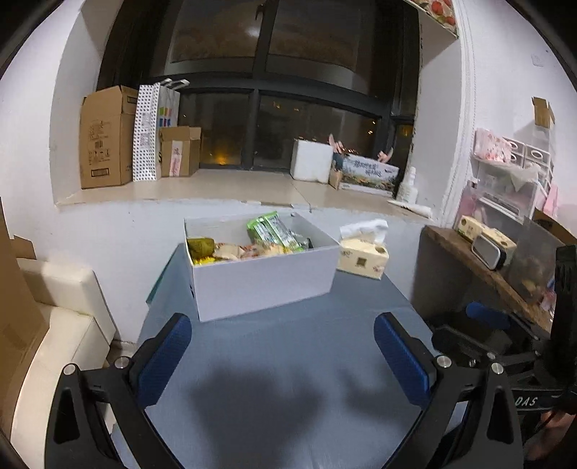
Point to a grey-blue table.
Answer: (289, 361)
Point (254, 113) is how far from the camera?
Answer: 0.928 m
Which is closer to where the photo was taken from, point (120, 321) or the white box seen at (265, 280)?
Answer: the white box seen at (265, 280)
Where along the depth axis is point (311, 388), counting from the camera?
Answer: 0.277 m
